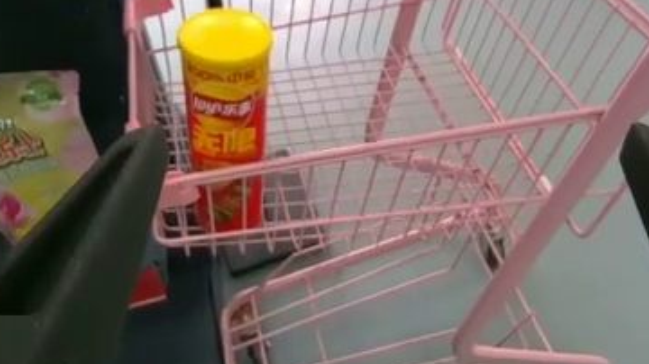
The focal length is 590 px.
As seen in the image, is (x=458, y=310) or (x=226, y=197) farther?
(x=458, y=310)

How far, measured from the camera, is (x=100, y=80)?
0.811 metres

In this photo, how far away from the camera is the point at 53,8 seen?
725mm

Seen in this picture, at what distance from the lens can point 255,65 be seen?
16.82 inches

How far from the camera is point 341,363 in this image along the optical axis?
3.546 ft

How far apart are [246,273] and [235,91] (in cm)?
79.2

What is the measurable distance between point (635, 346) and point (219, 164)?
99.5 cm

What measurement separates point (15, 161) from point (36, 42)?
0.207m

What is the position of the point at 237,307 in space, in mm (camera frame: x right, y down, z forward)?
(-154, 223, 1062)

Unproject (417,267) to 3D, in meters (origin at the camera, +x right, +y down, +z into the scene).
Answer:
(0.193, 0.178, 1.222)

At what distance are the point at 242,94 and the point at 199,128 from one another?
0.176 ft

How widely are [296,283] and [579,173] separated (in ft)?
2.529

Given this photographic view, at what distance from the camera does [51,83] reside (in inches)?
23.26

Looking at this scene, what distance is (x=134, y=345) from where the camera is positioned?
3.354ft

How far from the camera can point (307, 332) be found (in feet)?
3.672

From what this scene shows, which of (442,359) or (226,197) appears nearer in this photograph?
(226,197)

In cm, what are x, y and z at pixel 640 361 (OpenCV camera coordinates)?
(60.4, 34.3, 111.1)

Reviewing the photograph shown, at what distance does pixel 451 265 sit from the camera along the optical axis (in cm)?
119.6

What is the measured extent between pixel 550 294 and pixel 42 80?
102.1 cm

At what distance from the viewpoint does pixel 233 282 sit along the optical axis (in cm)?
116.6
